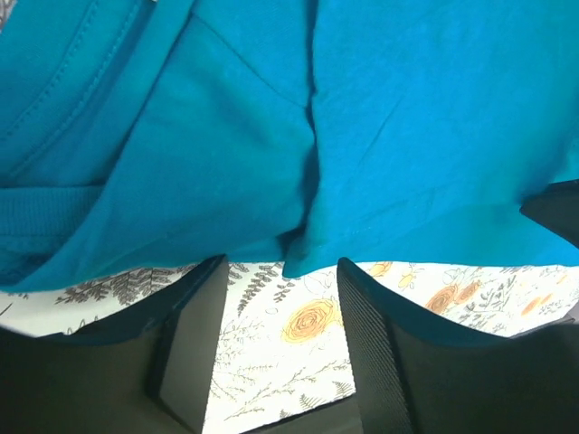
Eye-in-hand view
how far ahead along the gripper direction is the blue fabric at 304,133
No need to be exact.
2 cm

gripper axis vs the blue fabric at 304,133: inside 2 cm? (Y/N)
N

